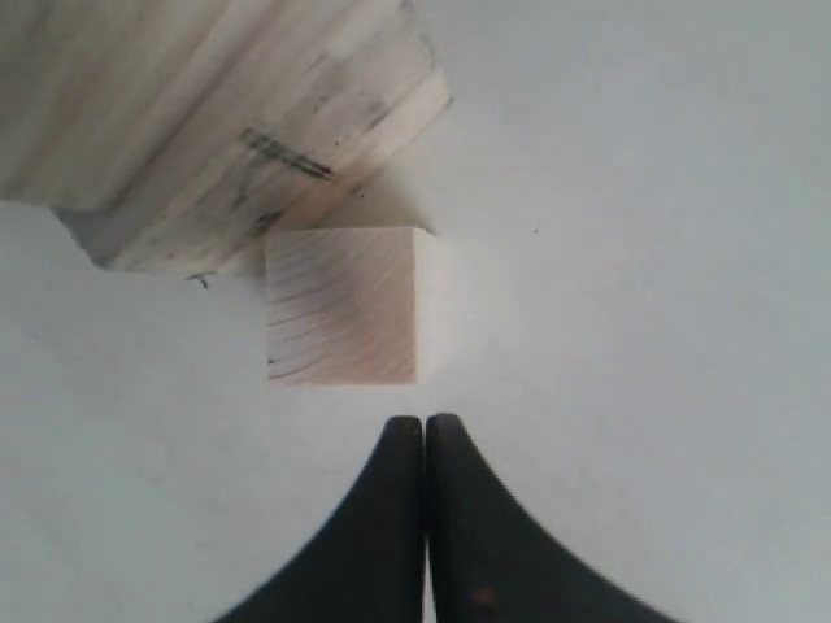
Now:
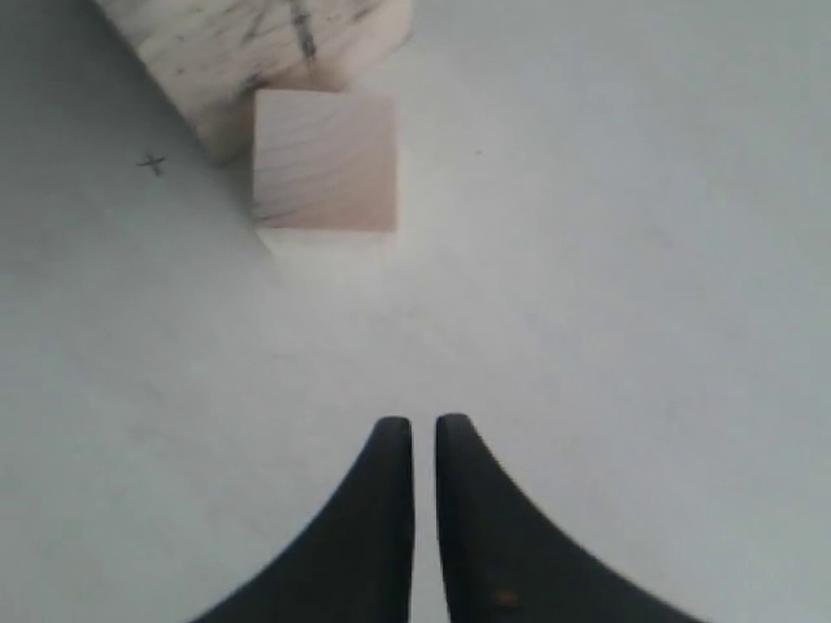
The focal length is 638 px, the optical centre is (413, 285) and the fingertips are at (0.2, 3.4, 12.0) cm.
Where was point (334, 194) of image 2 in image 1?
[348, 346]
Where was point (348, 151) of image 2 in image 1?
[360, 294]
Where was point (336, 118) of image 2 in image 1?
[346, 258]
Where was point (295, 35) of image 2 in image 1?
[297, 173]
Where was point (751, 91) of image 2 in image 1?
out of view
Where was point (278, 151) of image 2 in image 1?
[288, 301]
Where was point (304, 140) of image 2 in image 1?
[313, 287]
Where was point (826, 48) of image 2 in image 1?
out of view
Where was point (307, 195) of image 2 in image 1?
[319, 348]
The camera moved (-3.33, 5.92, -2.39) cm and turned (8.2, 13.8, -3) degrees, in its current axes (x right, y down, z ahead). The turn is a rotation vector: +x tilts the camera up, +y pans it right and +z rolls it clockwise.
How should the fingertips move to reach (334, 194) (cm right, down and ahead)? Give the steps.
Same point in image 1: (348, 346)
Lens distortion: small
Without the rotation = (348, 346) rotated by (-8.2, -13.8, 3) degrees = (176, 439)
Disparity in y = 439 − 194 = 245 px
Pixels from centre = 439 − 285 = 154 px
Depth = (focal length × move down − pixels from centre × move ahead) / disparity = (638 × 5.92 − 154 × (-2.39)) / 245 = (3776.96 − (-368.06)) / 245 = 4145.02 / 245 = 16.9 cm
Right of the camera = (x − centre x) × depth / focal length = (334 − 413) × 16.9 / 638 = -2.1 cm
Down from the camera = (y − centre y) × depth / focal length = (194 − 285) × 16.9 / 638 = -2.4 cm
From the fingertips = (right, down, depth) − fingertips = (-2.1, -2.4, 16.9) − (0.2, 3.4, 12.0) = (-2.3, -5.8, 4.9) cm
If I closed now, would that point be between the fingertips? no
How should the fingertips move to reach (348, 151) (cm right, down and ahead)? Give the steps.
Same point in image 1: (360, 294)
Lens distortion: small
Without the rotation = (360, 294) rotated by (-8.2, -13.8, 3) degrees = (194, 382)
Disparity in y = 382 − 151 = 231 px
Pixels from centre = 382 − 285 = 97 px
Depth = (focal length × move down − pixels from centre × move ahead) / disparity = (638 × 5.92 − 97 × (-2.39)) / 231 = (3776.96 − (-231.83)) / 231 = 4008.79 / 231 = 17.4 cm
Right of the camera = (x − centre x) × depth / focal length = (348 − 413) × 17.4 / 638 = -1.8 cm
Down from the camera = (y − centre y) × depth / focal length = (151 − 285) × 17.4 / 638 = -3.7 cm
From the fingertips = (right, down, depth) − fingertips = (-1.8, -3.7, 17.4) − (0.2, 3.4, 12.0) = (-2.0, -7.1, 5.4) cm
If I closed now, would that point be between the fingertips? no
